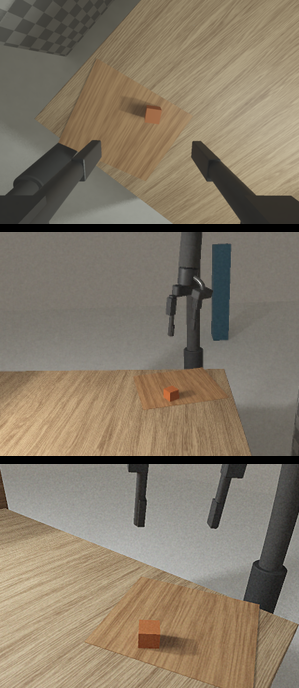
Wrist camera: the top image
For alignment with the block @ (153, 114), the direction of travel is right.
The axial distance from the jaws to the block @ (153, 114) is 20.5 cm.
